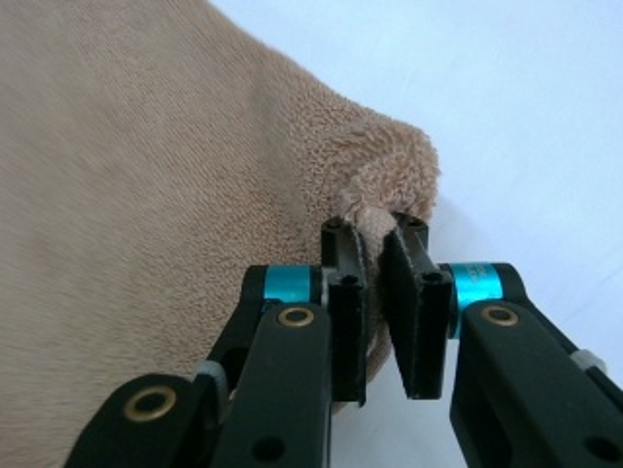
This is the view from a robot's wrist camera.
Given the spot at (143, 277) and the spot at (559, 117), return the one farther from the camera. Answer: the spot at (559, 117)
How far from the camera would you say the spot at (610, 217) is? Say it as you would aloud. Answer: fourteen centimetres
What's the depth of the spot at (244, 256) in this frame? Say it as you would aloud. Answer: fourteen centimetres
Is the spot at (476, 186) in front of the spot at (57, 404), as seen from the camera? (Y/N) Answer: N
Tell me how far into the scene the spot at (528, 90) sits, measured from the camera. Say it as you would aloud. Answer: seventeen centimetres
Could you work out the distance between the spot at (610, 217) and the spot at (57, 404)? Say it as you would aloud. Answer: eighteen centimetres
